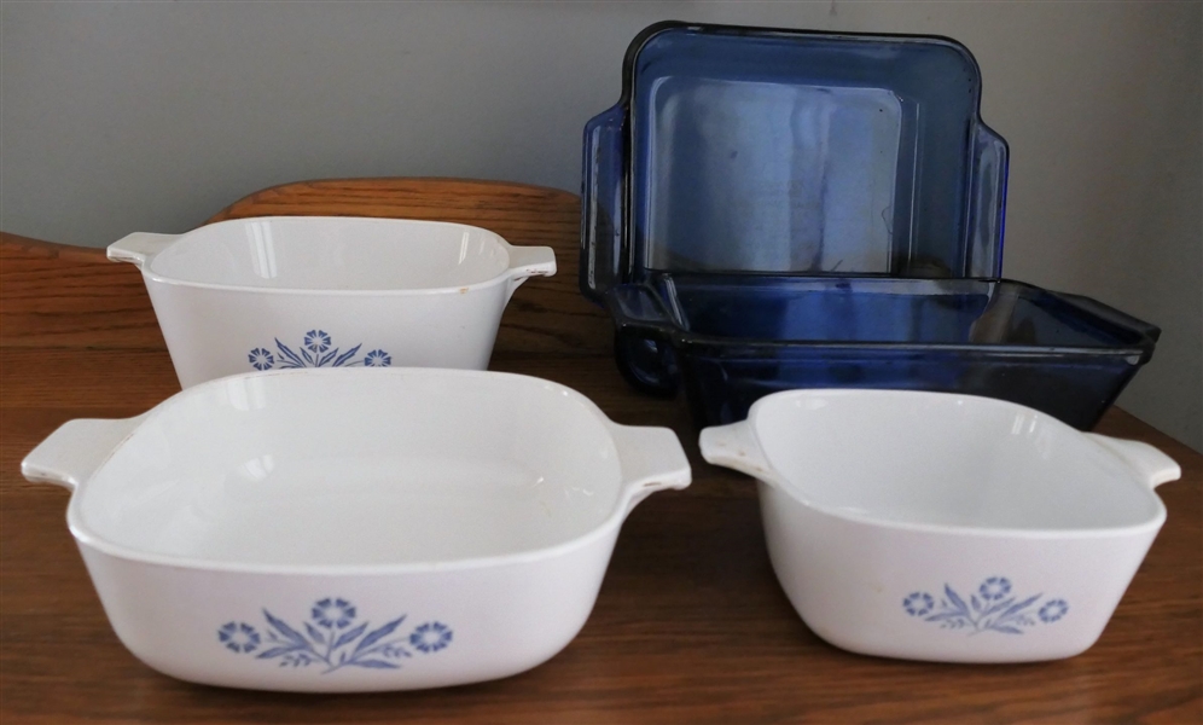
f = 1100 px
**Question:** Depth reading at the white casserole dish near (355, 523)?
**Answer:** ~43.5 cm

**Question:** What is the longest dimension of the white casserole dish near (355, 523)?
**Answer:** ~23.0 cm

